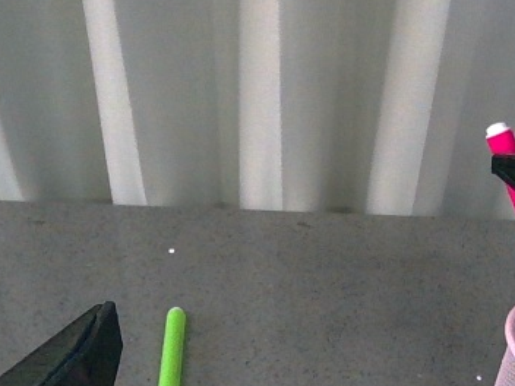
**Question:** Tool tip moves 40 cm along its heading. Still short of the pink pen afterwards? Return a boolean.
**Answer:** False

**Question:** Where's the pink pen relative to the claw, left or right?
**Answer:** Right.

